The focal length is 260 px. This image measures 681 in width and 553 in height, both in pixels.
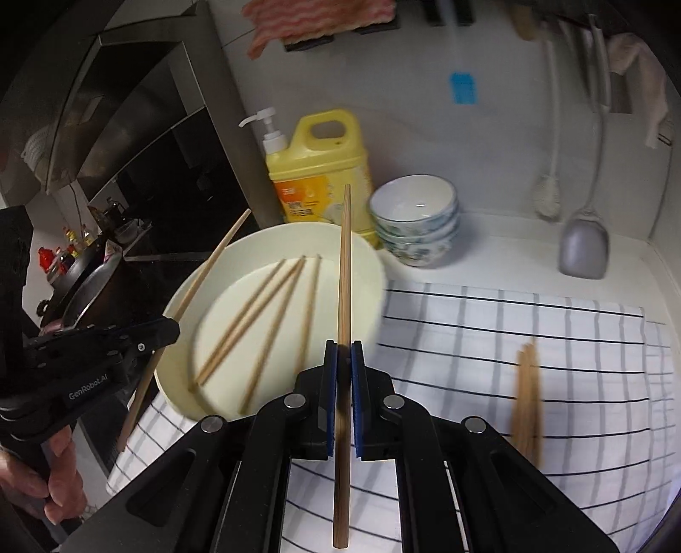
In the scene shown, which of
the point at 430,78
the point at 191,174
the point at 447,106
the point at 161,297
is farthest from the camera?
the point at 161,297

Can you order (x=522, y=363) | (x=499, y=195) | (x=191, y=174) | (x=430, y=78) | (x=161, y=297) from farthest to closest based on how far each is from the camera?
(x=161, y=297) > (x=191, y=174) > (x=499, y=195) > (x=430, y=78) > (x=522, y=363)

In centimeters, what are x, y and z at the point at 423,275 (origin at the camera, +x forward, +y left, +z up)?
(35.0, -11.1, 2.1)

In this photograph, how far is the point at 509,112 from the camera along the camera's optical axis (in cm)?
23.4

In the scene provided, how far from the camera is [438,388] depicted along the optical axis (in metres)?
0.234

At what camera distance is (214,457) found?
53 mm

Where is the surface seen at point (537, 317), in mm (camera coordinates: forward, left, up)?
(242, -226, -32)

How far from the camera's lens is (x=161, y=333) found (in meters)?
0.147

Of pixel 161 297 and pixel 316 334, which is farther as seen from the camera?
pixel 161 297

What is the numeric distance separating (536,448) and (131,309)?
1.877 ft

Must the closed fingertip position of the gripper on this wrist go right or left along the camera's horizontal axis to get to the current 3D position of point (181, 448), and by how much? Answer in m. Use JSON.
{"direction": "left", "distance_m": 0.045}

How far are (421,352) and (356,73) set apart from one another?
1.217 ft

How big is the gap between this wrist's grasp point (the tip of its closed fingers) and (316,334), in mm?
163

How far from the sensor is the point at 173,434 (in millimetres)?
243

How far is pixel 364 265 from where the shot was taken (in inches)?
12.13

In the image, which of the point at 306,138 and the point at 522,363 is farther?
the point at 306,138

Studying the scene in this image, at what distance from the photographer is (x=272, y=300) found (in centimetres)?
34.3

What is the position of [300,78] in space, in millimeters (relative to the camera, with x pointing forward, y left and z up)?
(292, 62, 316)

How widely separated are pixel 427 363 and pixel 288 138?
386mm

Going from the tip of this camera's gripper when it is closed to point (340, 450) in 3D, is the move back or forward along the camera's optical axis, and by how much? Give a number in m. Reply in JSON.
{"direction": "back", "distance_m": 0.030}

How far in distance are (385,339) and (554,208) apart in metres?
0.321

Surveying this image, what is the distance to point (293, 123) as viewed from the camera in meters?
0.353

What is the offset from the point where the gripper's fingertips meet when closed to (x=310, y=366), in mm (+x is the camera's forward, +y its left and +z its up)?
(132, 34, -41)

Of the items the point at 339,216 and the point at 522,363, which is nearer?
the point at 522,363

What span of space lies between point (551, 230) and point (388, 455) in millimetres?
431

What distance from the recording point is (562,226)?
0.987ft

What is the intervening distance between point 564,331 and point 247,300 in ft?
1.366
